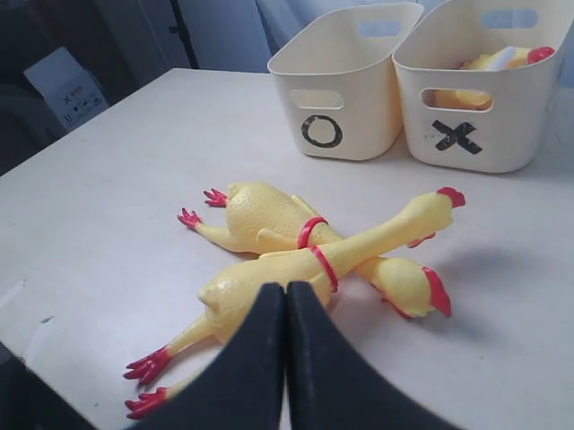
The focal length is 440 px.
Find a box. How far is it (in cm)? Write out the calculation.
Pixel: (67, 85)
Edges: (46, 104), (89, 72)
Apparent span = √((89 − 46)² + (104 − 72)²) = 54 px
Real span ≈ 20.6 cm
Depth = focal length × real span ÷ apparent span = 440 × 20.6 ÷ 54 = 167.9 cm
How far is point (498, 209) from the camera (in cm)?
50.0
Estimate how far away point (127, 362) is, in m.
0.462
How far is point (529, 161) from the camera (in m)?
0.538
